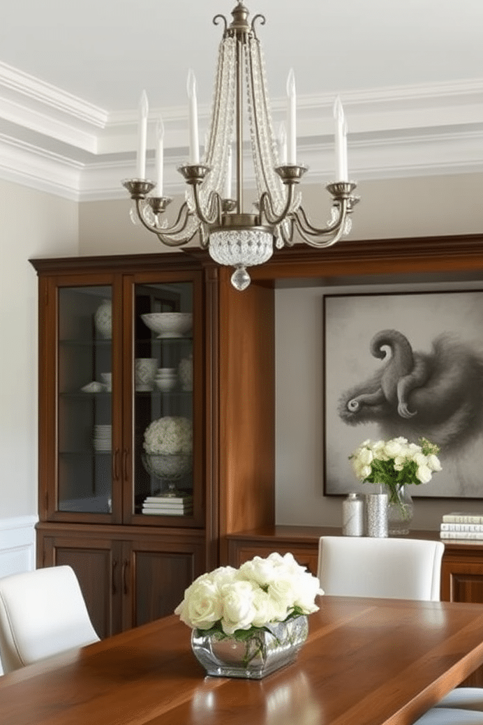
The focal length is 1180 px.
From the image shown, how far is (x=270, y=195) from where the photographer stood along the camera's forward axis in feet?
9.39

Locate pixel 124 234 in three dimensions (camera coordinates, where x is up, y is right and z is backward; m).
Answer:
(0.65, -0.60, -6.02)

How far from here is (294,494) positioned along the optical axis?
226 inches

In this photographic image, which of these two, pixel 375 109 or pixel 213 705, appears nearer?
pixel 213 705

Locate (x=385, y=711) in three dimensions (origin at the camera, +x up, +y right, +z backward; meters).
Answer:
(-0.73, 0.30, -2.45)

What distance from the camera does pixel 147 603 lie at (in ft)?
17.8

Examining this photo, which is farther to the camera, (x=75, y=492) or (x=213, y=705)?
(x=75, y=492)

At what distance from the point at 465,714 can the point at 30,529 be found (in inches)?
111

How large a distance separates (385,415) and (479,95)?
1500 millimetres

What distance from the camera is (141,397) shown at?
5528mm

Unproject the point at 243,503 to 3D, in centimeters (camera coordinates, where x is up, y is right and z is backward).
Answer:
(-65, 1, -538)

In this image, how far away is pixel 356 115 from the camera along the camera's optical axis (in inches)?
206

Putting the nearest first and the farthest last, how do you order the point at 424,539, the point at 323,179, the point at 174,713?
the point at 174,713, the point at 424,539, the point at 323,179

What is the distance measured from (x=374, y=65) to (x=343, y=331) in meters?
1.36

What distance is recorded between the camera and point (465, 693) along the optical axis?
11.9 ft

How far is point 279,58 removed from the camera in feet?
15.3

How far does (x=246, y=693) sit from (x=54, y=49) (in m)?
2.77

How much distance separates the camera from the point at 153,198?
2.95m

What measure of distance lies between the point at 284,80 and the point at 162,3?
107cm

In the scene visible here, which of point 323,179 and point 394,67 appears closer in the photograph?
point 394,67

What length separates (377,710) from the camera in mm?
2453

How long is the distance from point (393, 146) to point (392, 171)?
0.12 m

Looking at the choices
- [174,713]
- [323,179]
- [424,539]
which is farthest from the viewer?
[323,179]
